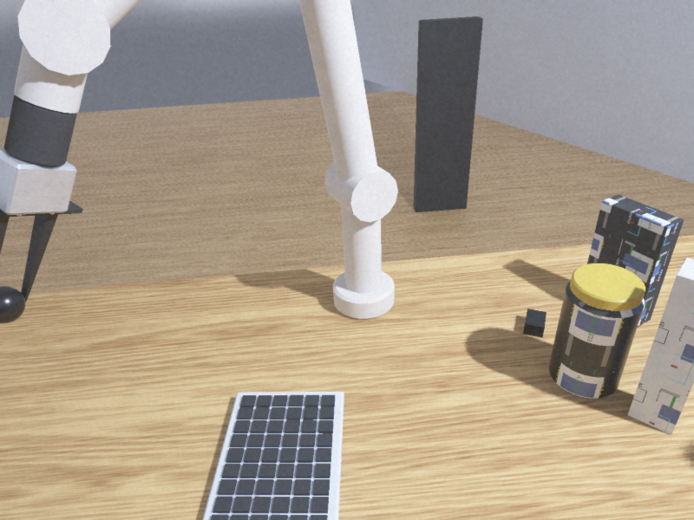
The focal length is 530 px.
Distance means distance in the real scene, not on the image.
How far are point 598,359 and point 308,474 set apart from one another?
341mm

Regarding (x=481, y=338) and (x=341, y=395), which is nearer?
(x=341, y=395)

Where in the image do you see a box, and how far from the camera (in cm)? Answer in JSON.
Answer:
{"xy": [636, 243], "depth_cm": 69.3}

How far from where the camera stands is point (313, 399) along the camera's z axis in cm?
62.8

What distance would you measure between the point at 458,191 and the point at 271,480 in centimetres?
249.0

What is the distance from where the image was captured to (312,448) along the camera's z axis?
57.0cm

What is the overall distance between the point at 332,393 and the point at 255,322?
0.642 feet

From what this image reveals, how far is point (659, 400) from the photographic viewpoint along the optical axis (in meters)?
0.577

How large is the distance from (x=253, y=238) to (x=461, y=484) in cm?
230.0

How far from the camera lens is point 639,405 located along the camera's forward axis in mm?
595

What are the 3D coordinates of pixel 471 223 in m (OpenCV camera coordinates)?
(0.650, -0.192, 2.786)

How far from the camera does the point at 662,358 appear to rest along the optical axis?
1.815ft

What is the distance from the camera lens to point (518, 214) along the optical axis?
2.845 m

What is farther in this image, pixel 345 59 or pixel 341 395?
pixel 341 395

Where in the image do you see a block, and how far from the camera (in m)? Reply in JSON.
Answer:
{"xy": [534, 322], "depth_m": 0.728}

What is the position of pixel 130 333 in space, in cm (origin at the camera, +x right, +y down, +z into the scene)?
(-31.4, 10.6, 77.4)

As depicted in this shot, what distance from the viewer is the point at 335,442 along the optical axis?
0.580m

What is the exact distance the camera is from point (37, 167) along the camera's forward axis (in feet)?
1.635

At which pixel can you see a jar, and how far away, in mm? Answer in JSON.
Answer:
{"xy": [596, 329], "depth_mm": 577}

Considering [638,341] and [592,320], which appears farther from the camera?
[638,341]
